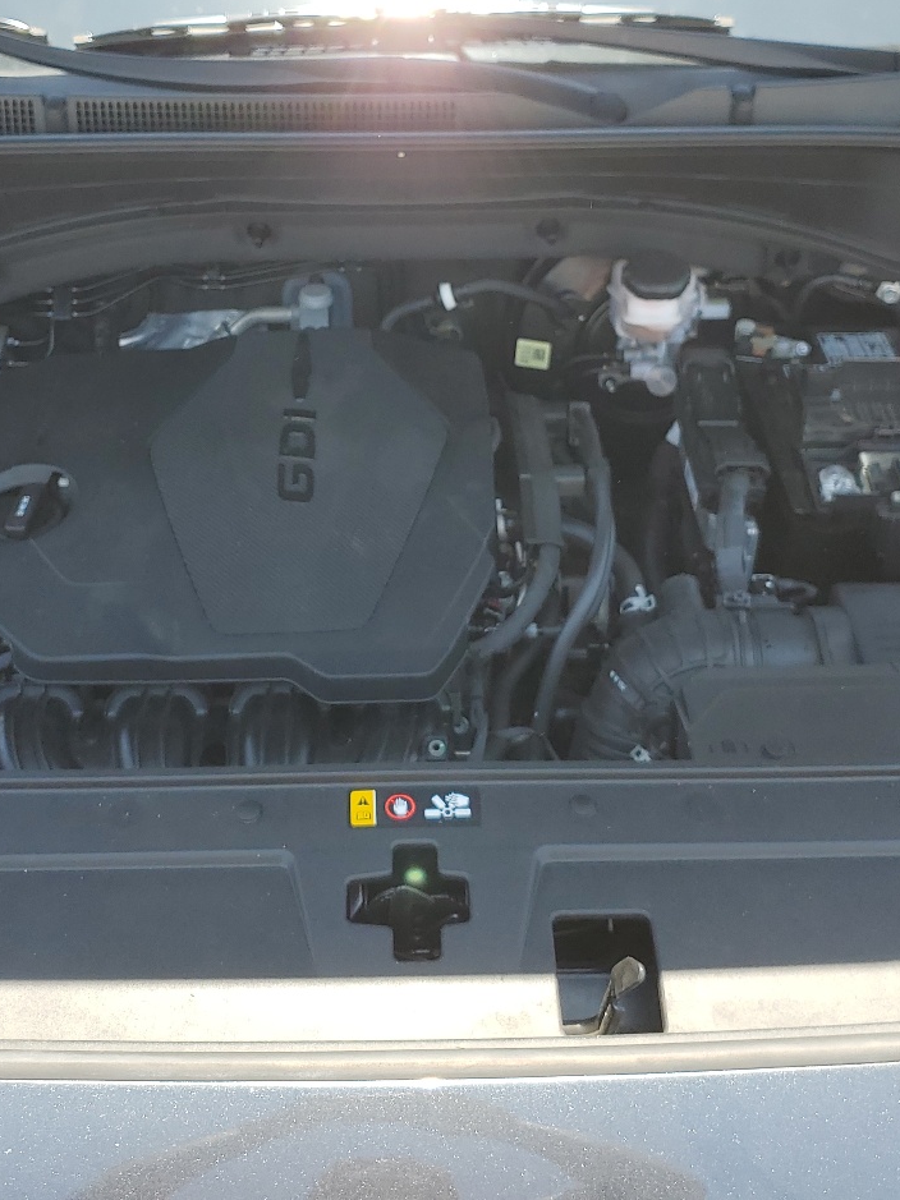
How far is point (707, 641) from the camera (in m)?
1.018
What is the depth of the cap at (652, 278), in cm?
137.5
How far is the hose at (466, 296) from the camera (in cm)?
136.0
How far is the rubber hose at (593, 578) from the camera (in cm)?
115.0
